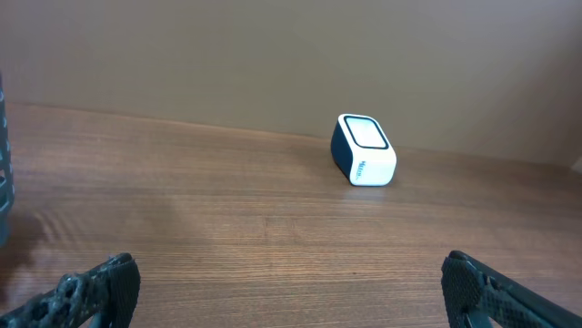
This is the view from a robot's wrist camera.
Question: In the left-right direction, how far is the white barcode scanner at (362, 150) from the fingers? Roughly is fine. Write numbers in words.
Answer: Right by five inches.

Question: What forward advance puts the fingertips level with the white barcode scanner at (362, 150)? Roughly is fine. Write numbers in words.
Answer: Fifteen inches.

